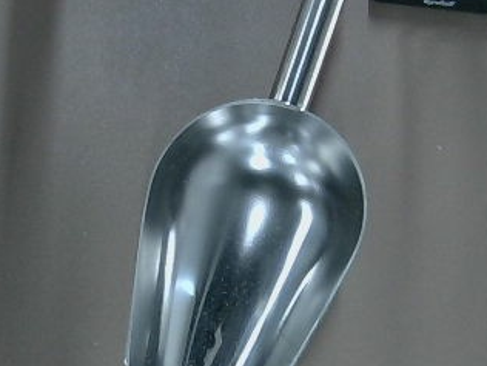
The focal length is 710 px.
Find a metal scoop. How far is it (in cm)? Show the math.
Position in the image: (250, 274)
Opposite edges: (196, 119), (365, 204)
Size in pixels = sqrt((365 - 196)^2 + (204 - 119)^2) = 189 px
True size ≈ 8.3 cm
Distance = focal length * true size / size in pixels = 710 * 8.3 / 189 = 31.2 cm
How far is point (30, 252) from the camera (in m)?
0.35
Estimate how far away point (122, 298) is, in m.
0.35
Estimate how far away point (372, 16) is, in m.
0.37
